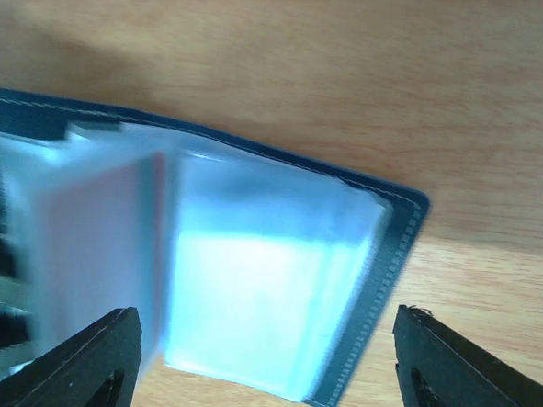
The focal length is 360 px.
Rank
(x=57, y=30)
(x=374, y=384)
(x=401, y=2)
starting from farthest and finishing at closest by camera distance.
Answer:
(x=374, y=384) → (x=57, y=30) → (x=401, y=2)

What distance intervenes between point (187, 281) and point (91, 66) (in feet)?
0.28

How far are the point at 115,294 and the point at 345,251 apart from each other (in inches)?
3.04

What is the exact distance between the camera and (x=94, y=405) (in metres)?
0.08

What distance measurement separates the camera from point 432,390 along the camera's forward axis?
7.9 cm

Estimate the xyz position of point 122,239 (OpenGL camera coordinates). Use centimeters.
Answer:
(-4.6, -1.1, -11.2)

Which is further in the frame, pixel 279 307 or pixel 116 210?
pixel 279 307

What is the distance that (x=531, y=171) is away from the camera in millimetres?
109

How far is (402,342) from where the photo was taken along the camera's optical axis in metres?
0.09

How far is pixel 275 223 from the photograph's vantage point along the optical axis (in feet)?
0.40

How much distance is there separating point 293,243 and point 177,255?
0.04 m

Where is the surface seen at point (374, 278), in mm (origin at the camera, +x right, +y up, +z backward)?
(36, -26, -128)

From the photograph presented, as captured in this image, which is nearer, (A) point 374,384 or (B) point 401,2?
(B) point 401,2

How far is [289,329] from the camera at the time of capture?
0.447ft

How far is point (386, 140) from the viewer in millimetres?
115

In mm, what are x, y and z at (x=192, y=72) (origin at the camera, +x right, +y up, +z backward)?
(-27, 44, -120)

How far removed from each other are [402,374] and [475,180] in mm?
63

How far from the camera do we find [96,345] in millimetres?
72

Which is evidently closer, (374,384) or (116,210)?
(116,210)

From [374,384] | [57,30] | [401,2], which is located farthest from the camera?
[374,384]

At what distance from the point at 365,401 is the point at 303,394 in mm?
27

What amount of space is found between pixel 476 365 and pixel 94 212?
9.9 centimetres

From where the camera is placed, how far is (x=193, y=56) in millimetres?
118
